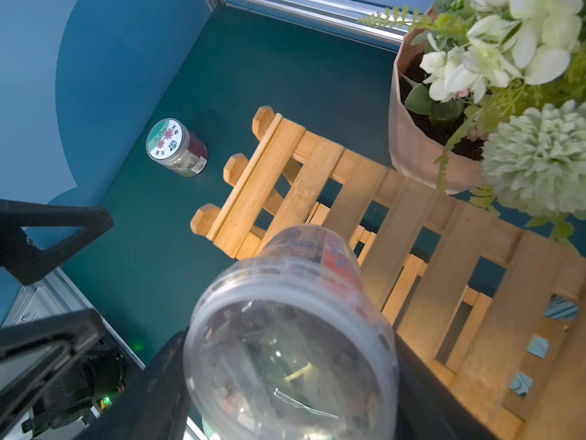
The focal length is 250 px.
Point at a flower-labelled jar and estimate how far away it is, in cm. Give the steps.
Pixel: (176, 149)
Edges: (164, 166), (190, 132)
Span in the image = sqrt((190 - 164)^2 + (166 - 132)^2) = 43 px
Actual span ≈ 7.5 cm
Distance = focal length * actual span / span in the image = 250 * 7.5 / 43 = 43.6 cm
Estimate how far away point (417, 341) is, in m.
0.133
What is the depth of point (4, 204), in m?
0.129
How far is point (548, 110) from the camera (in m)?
0.140
